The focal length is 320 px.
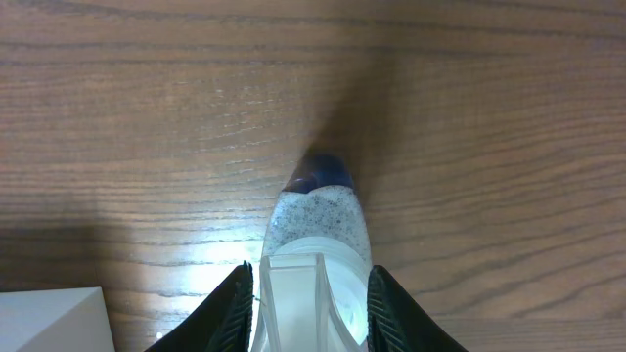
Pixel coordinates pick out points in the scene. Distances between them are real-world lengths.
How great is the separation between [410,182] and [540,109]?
3.87 inches

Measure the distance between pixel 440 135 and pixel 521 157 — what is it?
59 mm

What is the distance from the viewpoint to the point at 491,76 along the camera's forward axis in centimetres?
20.9

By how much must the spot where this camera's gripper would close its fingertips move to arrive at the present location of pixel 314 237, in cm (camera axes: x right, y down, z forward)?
(0.2, -1.1, 2.4)

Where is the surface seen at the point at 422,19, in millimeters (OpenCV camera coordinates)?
(73, -101, 205)

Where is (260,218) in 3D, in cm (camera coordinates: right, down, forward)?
(-3.6, 3.2, 23.4)

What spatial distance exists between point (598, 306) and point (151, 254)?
337mm

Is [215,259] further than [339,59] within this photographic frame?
Yes

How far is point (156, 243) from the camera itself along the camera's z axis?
0.241m

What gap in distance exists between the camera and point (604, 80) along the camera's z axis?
0.206 meters

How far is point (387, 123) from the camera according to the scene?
218 mm

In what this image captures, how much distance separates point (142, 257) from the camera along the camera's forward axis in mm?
244

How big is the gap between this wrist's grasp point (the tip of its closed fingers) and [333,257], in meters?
0.023

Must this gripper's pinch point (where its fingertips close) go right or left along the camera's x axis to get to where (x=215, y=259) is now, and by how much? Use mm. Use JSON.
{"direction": "left", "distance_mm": 72}

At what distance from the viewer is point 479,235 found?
0.228m

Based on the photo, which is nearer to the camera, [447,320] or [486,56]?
[486,56]

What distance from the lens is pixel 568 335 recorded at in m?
0.238

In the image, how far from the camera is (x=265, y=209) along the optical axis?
232 mm

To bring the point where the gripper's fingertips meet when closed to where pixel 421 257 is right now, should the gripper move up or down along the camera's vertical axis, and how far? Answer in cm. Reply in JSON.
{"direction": "down", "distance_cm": 2.6}

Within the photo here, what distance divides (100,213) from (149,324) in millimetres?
97

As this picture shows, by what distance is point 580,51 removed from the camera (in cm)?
20.4

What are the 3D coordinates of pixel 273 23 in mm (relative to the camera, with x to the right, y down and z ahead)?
(-24, -100, 210)

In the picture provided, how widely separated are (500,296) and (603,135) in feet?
0.435

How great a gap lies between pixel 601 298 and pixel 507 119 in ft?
0.501

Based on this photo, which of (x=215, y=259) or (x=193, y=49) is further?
(x=215, y=259)
